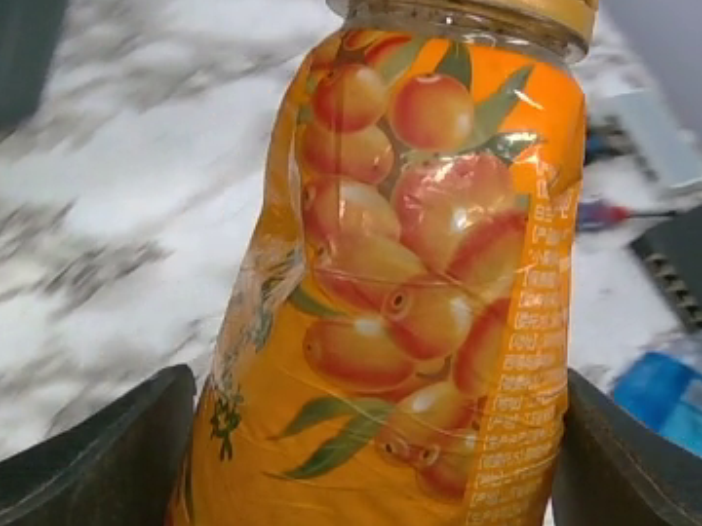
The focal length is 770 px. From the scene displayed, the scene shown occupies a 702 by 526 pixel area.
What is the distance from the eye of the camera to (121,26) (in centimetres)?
50.1

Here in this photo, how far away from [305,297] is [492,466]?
0.109ft

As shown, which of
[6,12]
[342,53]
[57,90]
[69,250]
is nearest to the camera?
[342,53]

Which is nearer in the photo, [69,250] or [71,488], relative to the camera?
[71,488]

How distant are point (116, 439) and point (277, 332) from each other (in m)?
0.03

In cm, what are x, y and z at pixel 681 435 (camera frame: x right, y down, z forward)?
(21.4, 11.2, 47.7)

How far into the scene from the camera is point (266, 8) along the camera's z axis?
568mm

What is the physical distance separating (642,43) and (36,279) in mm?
671

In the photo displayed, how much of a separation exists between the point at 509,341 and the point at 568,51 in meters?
0.04

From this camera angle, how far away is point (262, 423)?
9.8cm

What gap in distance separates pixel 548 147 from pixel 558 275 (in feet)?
0.06

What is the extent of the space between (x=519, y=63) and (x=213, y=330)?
335mm

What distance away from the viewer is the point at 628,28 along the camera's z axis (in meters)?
0.81

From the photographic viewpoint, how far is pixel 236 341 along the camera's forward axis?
105 mm

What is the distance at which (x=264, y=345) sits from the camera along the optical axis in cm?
10.0

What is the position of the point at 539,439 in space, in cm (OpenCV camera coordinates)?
(2.6, 2.5, 10.5)

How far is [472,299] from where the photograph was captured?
94 mm

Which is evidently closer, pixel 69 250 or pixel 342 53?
pixel 342 53

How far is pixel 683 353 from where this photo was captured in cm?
56.6

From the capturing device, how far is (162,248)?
16.89 inches

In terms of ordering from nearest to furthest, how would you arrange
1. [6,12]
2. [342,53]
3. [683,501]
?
[683,501] < [342,53] < [6,12]

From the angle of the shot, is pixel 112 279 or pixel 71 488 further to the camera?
pixel 112 279

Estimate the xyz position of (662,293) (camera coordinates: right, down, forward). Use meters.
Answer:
(0.247, 0.024, 0.589)
